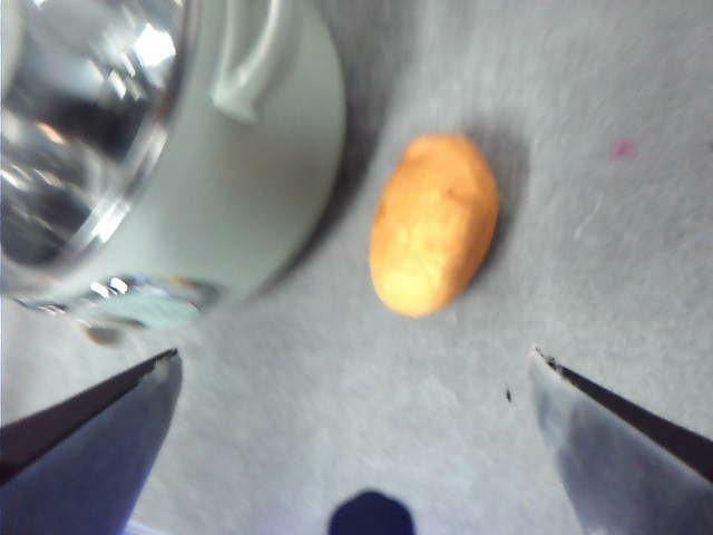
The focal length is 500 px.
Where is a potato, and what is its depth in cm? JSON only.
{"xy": [433, 222], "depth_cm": 23.3}
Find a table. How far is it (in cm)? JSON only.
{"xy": [624, 255], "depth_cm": 23.9}
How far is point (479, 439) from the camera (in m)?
0.261
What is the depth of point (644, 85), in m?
0.245
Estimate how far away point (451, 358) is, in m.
0.275
